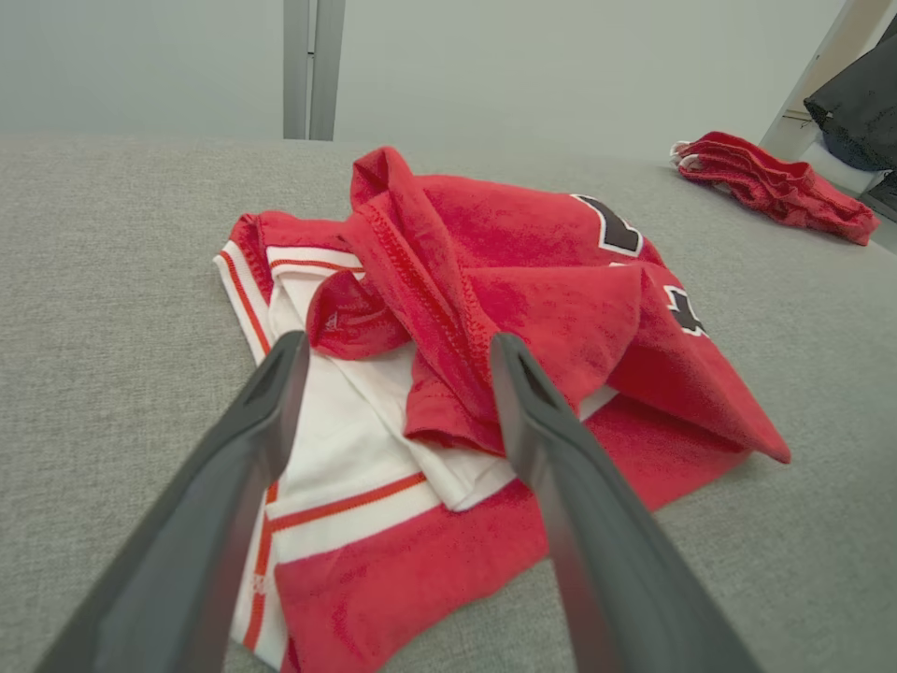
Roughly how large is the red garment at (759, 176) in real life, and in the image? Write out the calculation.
Actual size ≈ 18.7 cm
Endpoints: (689, 143), (872, 231)
Size in the image = √((872 − 689)² + (231 − 143)²) = 203 px
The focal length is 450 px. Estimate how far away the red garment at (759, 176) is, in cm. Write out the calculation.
Depth = focal length × actual size / size in the image = 450 × 18.7 / 203 = 41.5 cm
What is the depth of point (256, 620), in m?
0.121
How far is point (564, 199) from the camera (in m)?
0.204
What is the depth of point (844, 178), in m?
1.815
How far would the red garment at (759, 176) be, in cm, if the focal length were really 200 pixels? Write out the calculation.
Depth = focal length × actual size / size in the image = 200 × 18.7 / 203 = 18.4 cm
